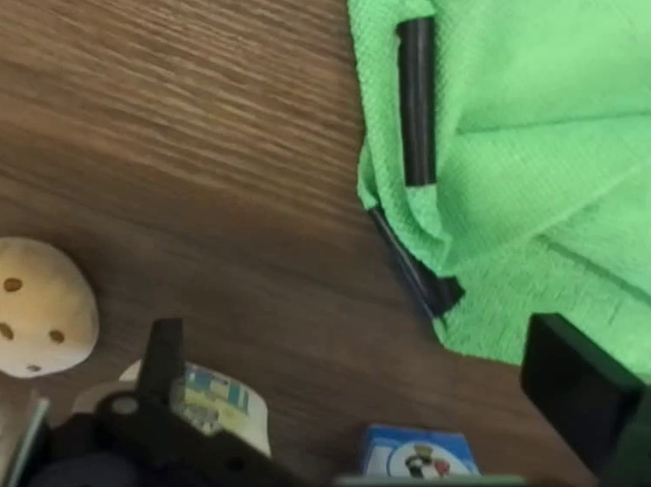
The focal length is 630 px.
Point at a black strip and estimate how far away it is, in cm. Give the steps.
Pixel: (417, 29)
Edges: (416, 19), (416, 186)
Size in pixels = 186 - 19 = 167 px
Physical size ≈ 5.0 cm
Distance = focal length × physical size / size in pixels = 630 × 5.0 / 167 = 18.9 cm
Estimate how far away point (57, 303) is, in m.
0.210
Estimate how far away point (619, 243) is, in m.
0.217
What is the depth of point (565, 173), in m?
0.205
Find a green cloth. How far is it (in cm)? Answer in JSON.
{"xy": [609, 212], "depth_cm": 21.3}
